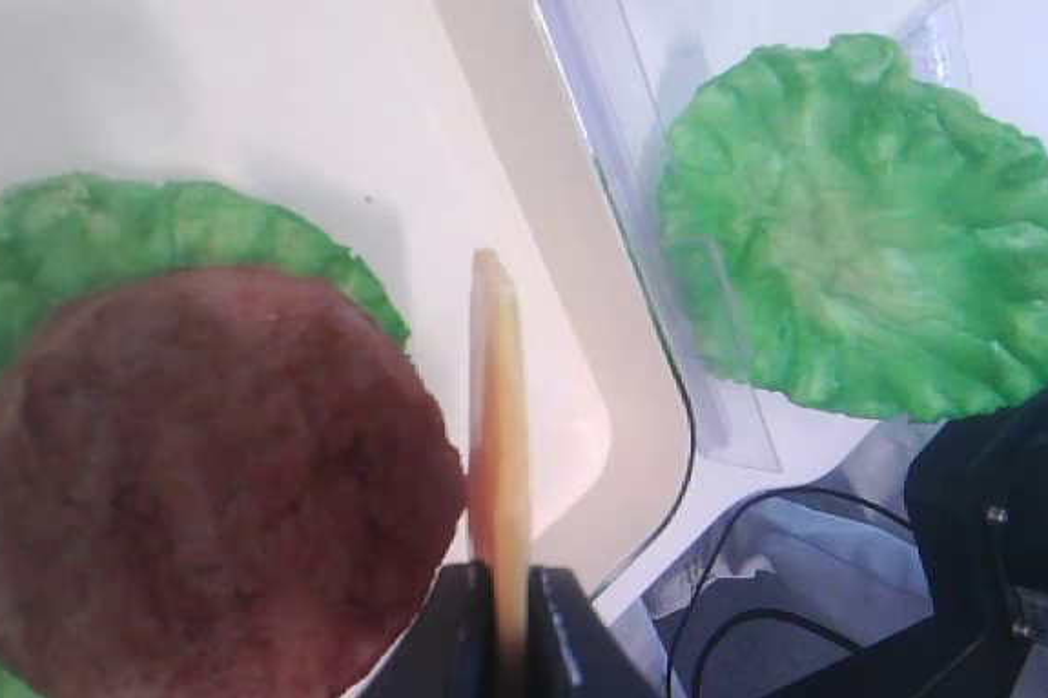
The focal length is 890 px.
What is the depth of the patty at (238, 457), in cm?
15.0
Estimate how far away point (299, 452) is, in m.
0.164
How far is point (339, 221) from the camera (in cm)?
20.4
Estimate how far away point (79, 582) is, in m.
0.147
